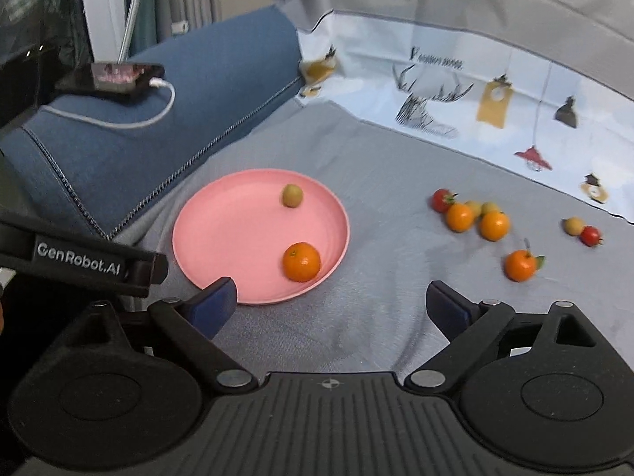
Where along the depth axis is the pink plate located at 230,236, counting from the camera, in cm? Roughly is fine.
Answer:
37 centimeters.
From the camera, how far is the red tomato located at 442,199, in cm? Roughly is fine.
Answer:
Maybe 42 centimeters.
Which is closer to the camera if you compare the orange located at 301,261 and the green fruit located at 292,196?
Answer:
The orange is nearer the lens.
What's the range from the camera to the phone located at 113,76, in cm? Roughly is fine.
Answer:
Depth: 32 centimeters.
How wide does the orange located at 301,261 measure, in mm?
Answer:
39 millimeters or so.
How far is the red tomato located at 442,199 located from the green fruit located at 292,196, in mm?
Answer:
195 millimeters
